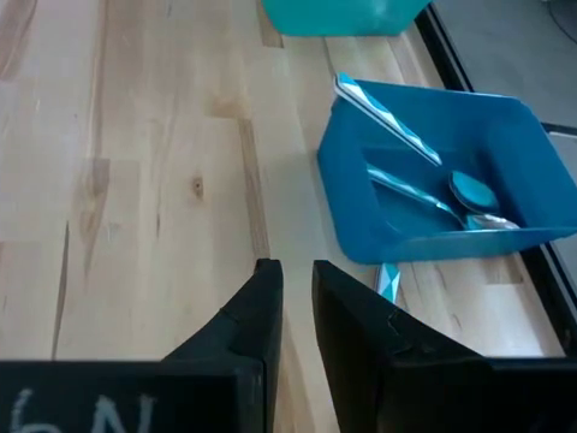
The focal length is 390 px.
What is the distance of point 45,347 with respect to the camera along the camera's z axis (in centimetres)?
20.4

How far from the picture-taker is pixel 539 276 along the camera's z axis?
13.28 inches

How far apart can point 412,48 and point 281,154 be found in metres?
0.249

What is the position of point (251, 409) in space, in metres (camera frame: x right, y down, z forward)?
(-0.005, 0.025, 0.051)

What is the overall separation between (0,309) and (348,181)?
22.3 centimetres

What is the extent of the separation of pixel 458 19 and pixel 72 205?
8.778 ft

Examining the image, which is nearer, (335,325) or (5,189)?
(335,325)

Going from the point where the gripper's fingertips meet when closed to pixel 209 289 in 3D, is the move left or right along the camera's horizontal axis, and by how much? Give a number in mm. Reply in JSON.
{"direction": "left", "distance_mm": 55}

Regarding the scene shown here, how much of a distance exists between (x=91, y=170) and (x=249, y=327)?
0.238m

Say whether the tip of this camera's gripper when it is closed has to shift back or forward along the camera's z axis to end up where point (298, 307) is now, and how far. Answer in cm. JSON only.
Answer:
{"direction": "forward", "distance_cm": 15.3}

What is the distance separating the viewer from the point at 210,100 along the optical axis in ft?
1.066

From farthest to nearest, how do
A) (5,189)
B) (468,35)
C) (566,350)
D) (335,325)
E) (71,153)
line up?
(468,35), (566,350), (71,153), (5,189), (335,325)

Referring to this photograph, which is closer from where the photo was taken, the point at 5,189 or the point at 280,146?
the point at 5,189

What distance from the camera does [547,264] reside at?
1.090 feet

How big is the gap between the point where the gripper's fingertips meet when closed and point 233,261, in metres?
0.160

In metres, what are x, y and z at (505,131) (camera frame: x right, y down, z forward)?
(0.195, -0.076, 0.360)

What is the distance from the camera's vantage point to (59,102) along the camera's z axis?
27.8cm

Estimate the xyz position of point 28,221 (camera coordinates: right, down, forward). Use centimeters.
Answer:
(-16.1, 0.3, 23.2)

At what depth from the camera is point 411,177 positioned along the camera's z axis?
0.351 meters

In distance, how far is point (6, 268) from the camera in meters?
0.216

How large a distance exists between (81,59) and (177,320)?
22.4 cm

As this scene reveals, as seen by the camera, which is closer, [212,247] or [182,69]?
[212,247]

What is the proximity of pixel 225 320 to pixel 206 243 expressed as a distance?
7.76 inches

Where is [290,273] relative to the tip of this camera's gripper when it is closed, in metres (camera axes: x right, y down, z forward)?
(-0.004, 0.022, 0.162)

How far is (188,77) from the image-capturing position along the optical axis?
32.9 centimetres

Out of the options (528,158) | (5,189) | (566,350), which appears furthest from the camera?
(528,158)

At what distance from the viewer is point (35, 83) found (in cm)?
27.9
